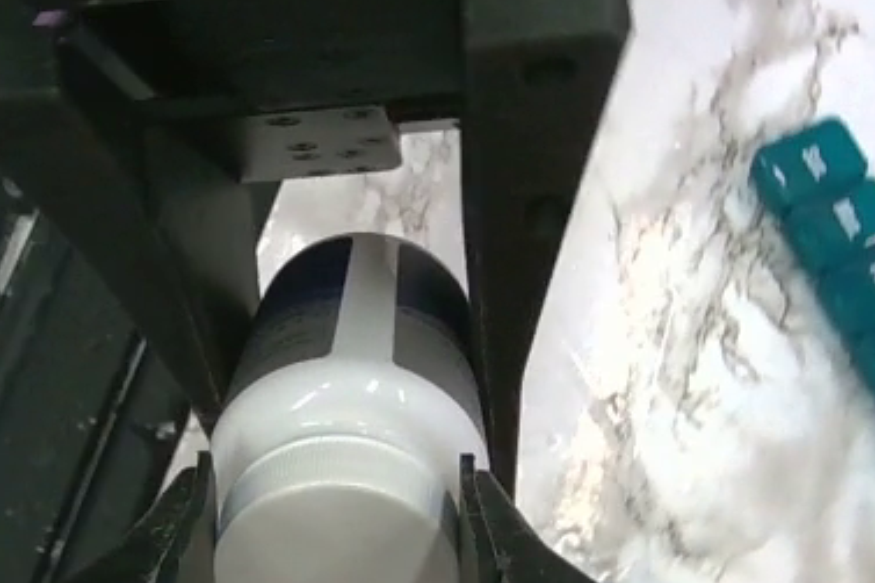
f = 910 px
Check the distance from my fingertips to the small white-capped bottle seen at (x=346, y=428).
My estimate: 1.3 centimetres.
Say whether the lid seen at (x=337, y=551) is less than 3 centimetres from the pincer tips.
yes
